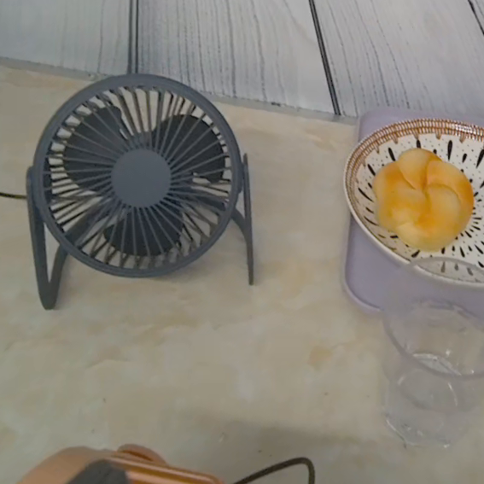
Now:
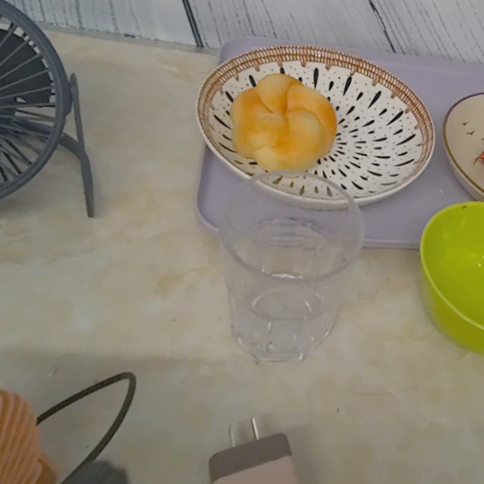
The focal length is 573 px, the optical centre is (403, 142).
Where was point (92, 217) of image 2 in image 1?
[252, 284]
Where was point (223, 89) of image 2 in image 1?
[365, 162]
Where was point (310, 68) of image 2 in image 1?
[444, 140]
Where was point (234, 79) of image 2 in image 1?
[375, 152]
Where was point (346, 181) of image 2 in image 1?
[482, 258]
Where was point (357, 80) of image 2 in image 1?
out of view
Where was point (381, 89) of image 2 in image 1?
out of view
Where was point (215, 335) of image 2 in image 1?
[365, 415]
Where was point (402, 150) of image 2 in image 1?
out of view
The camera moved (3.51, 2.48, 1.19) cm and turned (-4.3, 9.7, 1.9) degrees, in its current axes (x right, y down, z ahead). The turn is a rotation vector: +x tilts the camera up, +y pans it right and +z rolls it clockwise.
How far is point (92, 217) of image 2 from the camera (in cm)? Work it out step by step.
Same point in image 1: (252, 284)
Lens distortion: small, but non-square pixels can throw off triangulation
Depth ≈ 39.5 cm
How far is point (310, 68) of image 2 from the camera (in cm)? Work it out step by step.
Same point in image 1: (444, 140)
Lens distortion: small, but non-square pixels can throw off triangulation
Depth ≈ 52.6 cm
